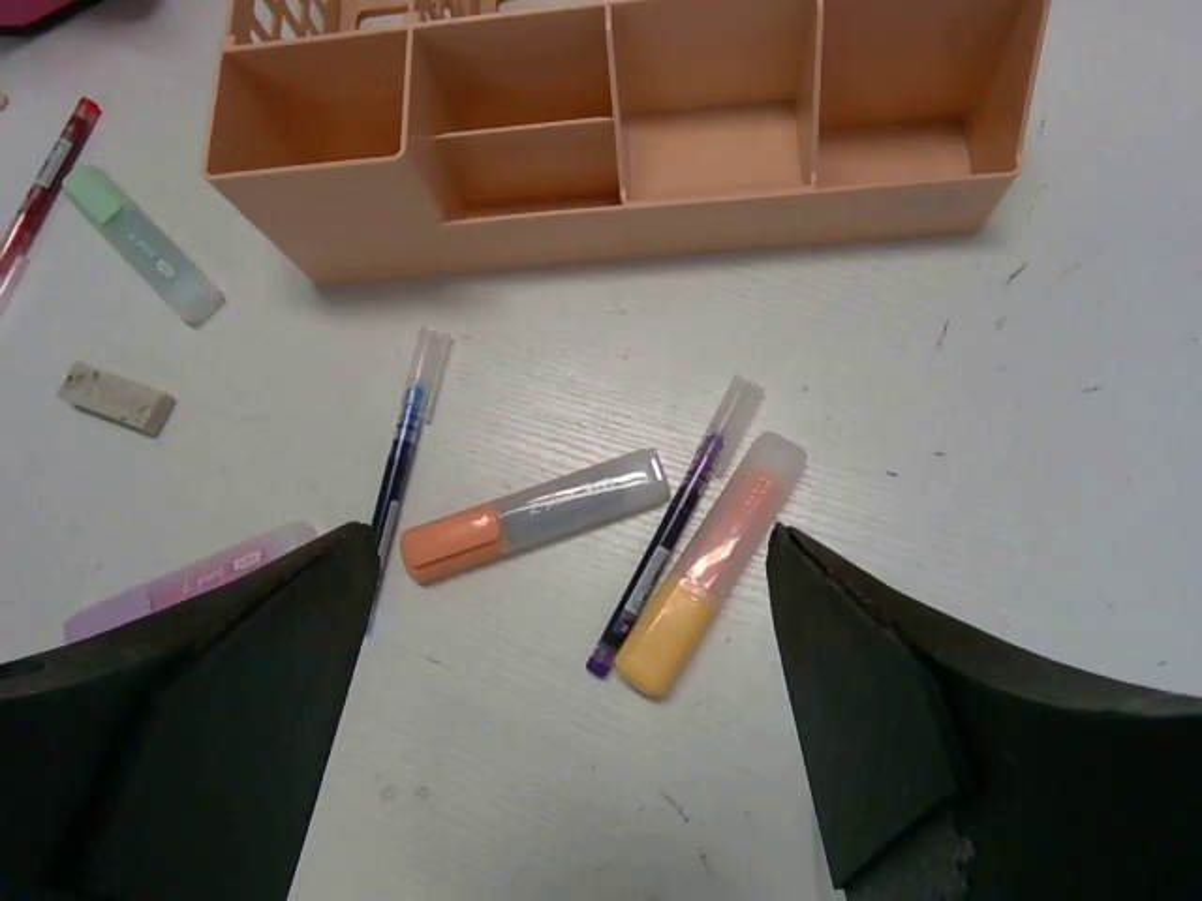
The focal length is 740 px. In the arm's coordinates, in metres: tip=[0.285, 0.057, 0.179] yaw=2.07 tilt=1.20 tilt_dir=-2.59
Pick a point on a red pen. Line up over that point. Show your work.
Red pen: pixel (14, 252)
Where the gripper would land: (634, 618)
Gap right in the picture ≈ -0.337 m
Gap up in the picture ≈ 0.195 m
Picture right, in the arm's axes = (cos(yaw), sin(yaw)) = (cos(2.07), sin(2.07)) = (-0.479, 0.878)
Picture up, in the arm's axes = (-sin(yaw), cos(yaw)) = (-0.878, -0.479)
Move = gap right * picture right + gap up * picture up = -0.337 * (-0.479, 0.878) + 0.195 * (-0.878, -0.479) = (-0.010, -0.389) m
New position = tip + move = (0.285, 0.057) + (-0.010, -0.389) = (0.275, -0.332) m
Length of the move = sqrt((-0.010)^2 + (-0.389)^2) = 0.389 m
Lined up before moving (within 0.02 m)? 0.389 >= 0.02, so no
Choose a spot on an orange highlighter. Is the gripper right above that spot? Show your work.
Orange highlighter: pixel (669, 629)
Where the gripper would land: (634, 618)
Gap right in the picture ≈ 0.015 m
Gap up in the picture ≈ -0.006 m
Picture right, in the arm's axes = (cos(yaw), sin(yaw)) = (cos(2.07), sin(2.07)) = (-0.479, 0.878)
Picture up, in the arm's axes = (-sin(yaw), cos(yaw)) = (-0.878, -0.479)
Move = gap right * picture right + gap up * picture up = 0.015 * (-0.479, 0.878) + (-0.006) * (-0.878, -0.479) = (-0.002, 0.016) m
New position = tip + move = (0.285, 0.057) + (-0.002, 0.016) = (0.283, 0.073) m
Length of the move = sqrt((-0.002)^2 + 0.016^2) = 0.016 m
Lined up (within 0.02 m)? 0.016 < 0.02, so yes
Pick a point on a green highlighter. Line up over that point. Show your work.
Green highlighter: pixel (94, 192)
Where the gripper would land: (634, 618)
Gap right in the picture ≈ -0.283 m
Gap up in the picture ≈ 0.220 m
Picture right, in the arm's axes = (cos(yaw), sin(yaw)) = (cos(2.07), sin(2.07)) = (-0.479, 0.878)
Picture up, in the arm's axes = (-sin(yaw), cos(yaw)) = (-0.878, -0.479)
Move = gap right * picture right + gap up * picture up = -0.283 * (-0.479, 0.878) + 0.220 * (-0.878, -0.479) = (-0.058, -0.354) m
New position = tip + move = (0.285, 0.057) + (-0.058, -0.354) = (0.227, -0.297) m
Length of the move = sqrt((-0.058)^2 + (-0.354)^2) = 0.359 m
Lined up before moving (within 0.02 m)? 0.359 >= 0.02, so no
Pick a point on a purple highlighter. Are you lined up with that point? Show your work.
Purple highlighter: pixel (222, 564)
Where the gripper would land: (634, 618)
Gap right in the picture ≈ -0.182 m
Gap up in the picture ≈ 0.023 m
Picture right, in the arm's axes = (cos(yaw), sin(yaw)) = (cos(2.07), sin(2.07)) = (-0.479, 0.878)
Picture up, in the arm's axes = (-sin(yaw), cos(yaw)) = (-0.878, -0.479)
Move = gap right * picture right + gap up * picture up = -0.182 * (-0.479, 0.878) + 0.023 * (-0.878, -0.479) = (0.067, -0.171) m
New position = tip + move = (0.285, 0.057) + (0.067, -0.171) = (0.352, -0.114) m
Length of the move = sqrt(0.067^2 + (-0.171)^2) = 0.184 m
Lined up (within 0.02 m)? 0.184 >= 0.02, so no
